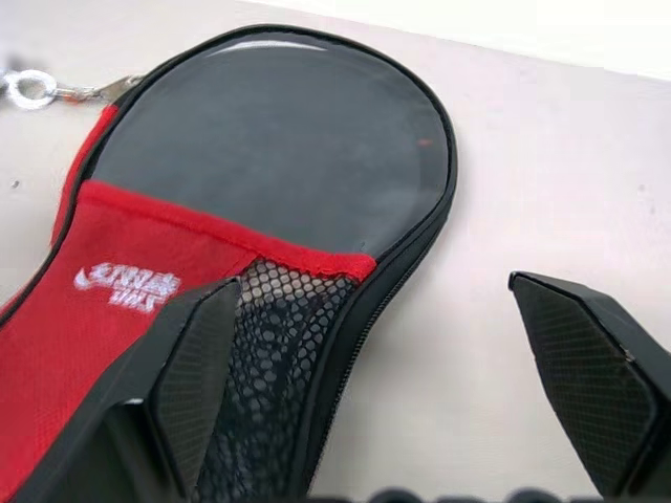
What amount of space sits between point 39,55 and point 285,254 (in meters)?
0.229

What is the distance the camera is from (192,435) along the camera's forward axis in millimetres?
70

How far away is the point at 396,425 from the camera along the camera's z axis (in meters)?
0.145

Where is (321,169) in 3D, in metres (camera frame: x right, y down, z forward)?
(-0.005, -0.041, 0.202)

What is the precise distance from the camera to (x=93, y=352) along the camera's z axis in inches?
5.11

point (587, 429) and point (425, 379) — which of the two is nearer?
point (587, 429)

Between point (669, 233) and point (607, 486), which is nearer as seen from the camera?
point (607, 486)

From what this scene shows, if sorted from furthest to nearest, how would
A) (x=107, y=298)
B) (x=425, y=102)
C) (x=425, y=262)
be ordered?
(x=425, y=102), (x=425, y=262), (x=107, y=298)

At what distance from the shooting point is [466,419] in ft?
0.472

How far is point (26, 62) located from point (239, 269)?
0.722 feet

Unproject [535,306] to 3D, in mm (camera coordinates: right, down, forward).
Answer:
(46, 12, 93)

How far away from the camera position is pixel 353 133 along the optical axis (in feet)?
0.725

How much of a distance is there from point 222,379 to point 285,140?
0.149 m

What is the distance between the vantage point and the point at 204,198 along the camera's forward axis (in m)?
0.178

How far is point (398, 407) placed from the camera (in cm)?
14.9

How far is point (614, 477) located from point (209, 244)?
0.138m

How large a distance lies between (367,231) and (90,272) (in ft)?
0.359

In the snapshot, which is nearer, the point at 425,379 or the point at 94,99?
the point at 425,379

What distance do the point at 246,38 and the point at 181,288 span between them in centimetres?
19.1

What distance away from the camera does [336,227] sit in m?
0.179

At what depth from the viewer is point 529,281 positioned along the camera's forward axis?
0.095 metres

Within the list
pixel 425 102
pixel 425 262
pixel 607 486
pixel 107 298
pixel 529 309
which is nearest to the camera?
pixel 607 486

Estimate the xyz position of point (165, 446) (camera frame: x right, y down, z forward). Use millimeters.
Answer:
(-25, 29, 61)
